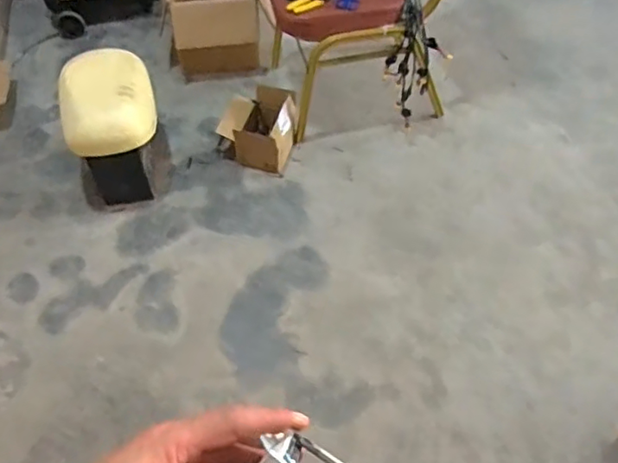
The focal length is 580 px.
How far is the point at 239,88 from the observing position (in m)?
2.117

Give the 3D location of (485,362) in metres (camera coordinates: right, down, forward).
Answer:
(0.444, 0.332, 1.520)

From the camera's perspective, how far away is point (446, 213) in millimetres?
1773

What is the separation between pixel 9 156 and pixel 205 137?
2.221ft

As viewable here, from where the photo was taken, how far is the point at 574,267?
167.5 centimetres

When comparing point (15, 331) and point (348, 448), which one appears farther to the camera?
point (15, 331)

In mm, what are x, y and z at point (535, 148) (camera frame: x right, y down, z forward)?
(722, -268, 1927)

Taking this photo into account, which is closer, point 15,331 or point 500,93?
point 15,331

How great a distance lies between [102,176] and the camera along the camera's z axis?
164.7cm

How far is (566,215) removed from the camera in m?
1.851

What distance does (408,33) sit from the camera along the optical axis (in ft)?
5.553

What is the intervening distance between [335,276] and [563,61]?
4.166ft

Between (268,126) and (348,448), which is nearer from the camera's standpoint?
(348,448)

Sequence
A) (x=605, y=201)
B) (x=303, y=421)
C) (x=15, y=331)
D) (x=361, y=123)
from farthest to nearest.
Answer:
1. (x=361, y=123)
2. (x=605, y=201)
3. (x=15, y=331)
4. (x=303, y=421)

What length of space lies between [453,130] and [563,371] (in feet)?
2.884

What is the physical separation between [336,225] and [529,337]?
59.7 centimetres

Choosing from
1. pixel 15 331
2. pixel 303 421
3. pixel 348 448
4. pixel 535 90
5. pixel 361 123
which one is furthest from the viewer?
pixel 535 90

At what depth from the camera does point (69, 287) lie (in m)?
1.632

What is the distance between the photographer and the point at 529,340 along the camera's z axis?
158.5 cm

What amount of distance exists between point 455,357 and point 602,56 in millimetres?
1316

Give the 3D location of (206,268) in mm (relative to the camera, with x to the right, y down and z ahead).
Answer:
(-293, 105, 1625)

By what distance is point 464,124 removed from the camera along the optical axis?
1.995 meters

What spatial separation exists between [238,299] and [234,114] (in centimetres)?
60.9
